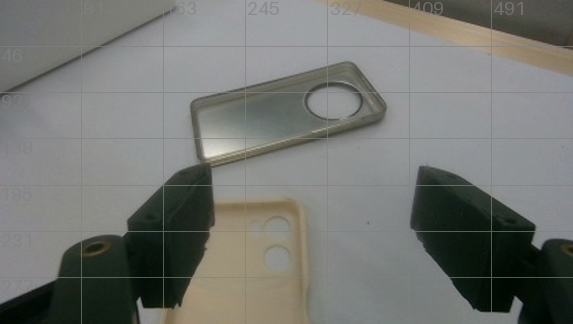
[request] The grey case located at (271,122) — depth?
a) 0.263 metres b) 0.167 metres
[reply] a
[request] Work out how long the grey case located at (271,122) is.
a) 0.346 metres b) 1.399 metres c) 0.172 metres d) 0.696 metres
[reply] c
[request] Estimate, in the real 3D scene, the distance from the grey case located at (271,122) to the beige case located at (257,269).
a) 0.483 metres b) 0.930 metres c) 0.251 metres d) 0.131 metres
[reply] d
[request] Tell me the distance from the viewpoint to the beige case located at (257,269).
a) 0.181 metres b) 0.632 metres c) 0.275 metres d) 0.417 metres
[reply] a
